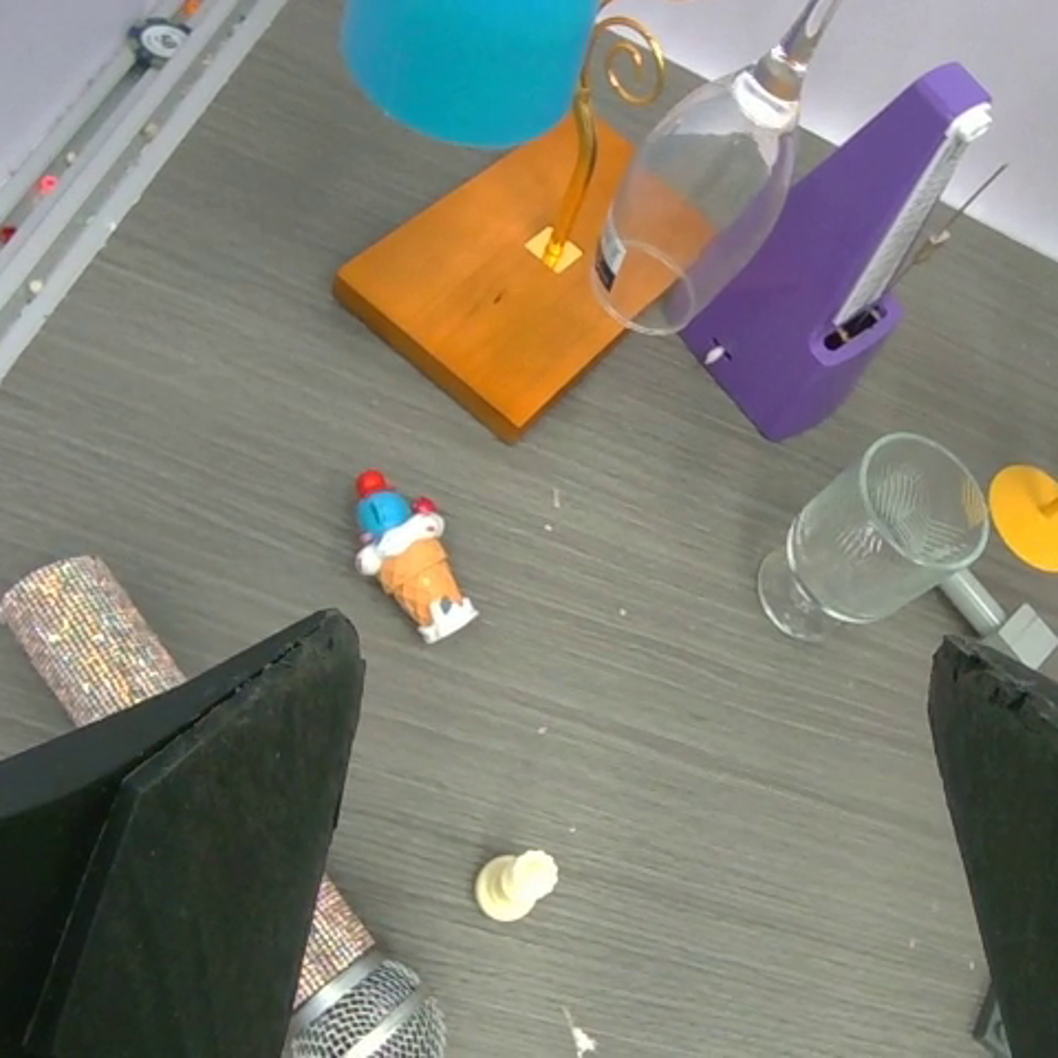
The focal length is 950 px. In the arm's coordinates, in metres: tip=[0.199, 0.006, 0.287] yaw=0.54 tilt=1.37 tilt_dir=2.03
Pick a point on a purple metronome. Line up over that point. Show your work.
Purple metronome: pixel (790, 331)
Spot straight below the gripper: (404, 881)
Error right in the picture ≈ 0.159 m
Error up in the picture ≈ 0.278 m
Picture right, in the arm's axes = (cos(yaw), sin(yaw)) = (cos(0.54), sin(0.54)) = (0.858, 0.514)
Picture up, in the arm's axes = (-sin(yaw), cos(yaw)) = (-0.514, 0.858)
Move = error right × picture right + error up × picture up = 0.159 × (0.858, 0.514) + 0.278 × (-0.514, 0.858) = (-0.006, 0.320) m
New position = tip + move = (0.199, 0.006) + (-0.006, 0.320) = (0.193, 0.326) m
Distance to move = √((-0.006)² + 0.320²) = 0.320 m
Already lined up (within 0.02 m)? 0.320 ≥ 0.02, so no
